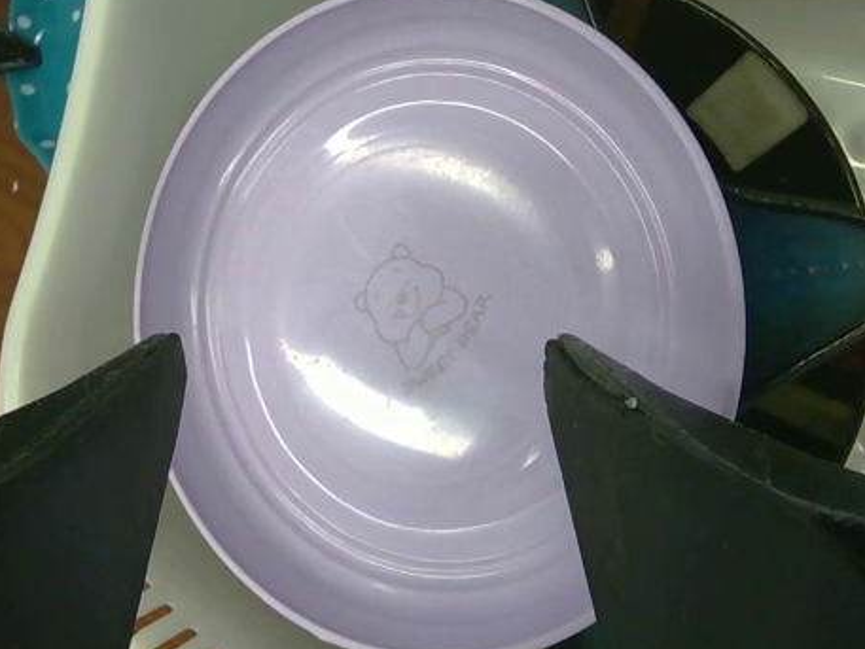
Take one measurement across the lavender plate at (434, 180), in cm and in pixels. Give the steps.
Real size: about 19.5 cm
Opposite edges: (246, 581), (612, 45)
Size in pixels = sqrt((612 - 246)^2 + (581 - 45)^2) = 649 px
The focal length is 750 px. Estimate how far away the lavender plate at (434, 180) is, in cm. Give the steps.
Depth = focal length * real size / size in pixels = 750 * 19.5 / 649 = 22.5 cm
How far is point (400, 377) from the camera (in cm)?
23.9
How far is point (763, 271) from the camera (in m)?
0.19
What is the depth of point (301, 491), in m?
0.25
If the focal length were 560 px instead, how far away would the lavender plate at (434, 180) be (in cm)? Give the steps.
Depth = focal length * real size / size in pixels = 560 * 19.5 / 649 = 16.8 cm
